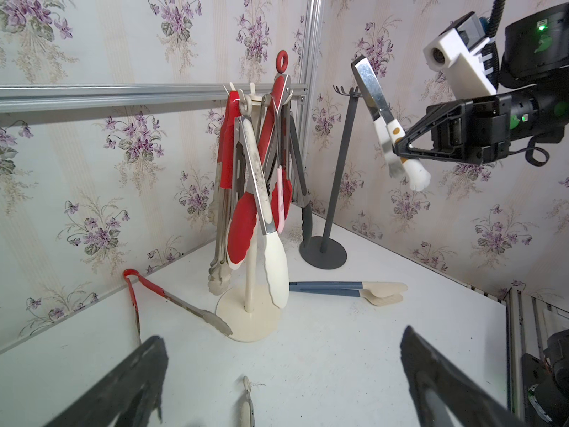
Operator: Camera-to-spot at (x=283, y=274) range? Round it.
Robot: Roughly 0.30 meters
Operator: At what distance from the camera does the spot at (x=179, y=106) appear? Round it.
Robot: Roughly 0.55 meters
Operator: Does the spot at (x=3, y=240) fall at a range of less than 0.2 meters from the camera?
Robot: No
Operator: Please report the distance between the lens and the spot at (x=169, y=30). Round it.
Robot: Roughly 0.48 meters
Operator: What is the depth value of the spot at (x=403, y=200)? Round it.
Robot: Roughly 0.77 meters
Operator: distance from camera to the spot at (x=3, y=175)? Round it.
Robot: Roughly 0.37 meters
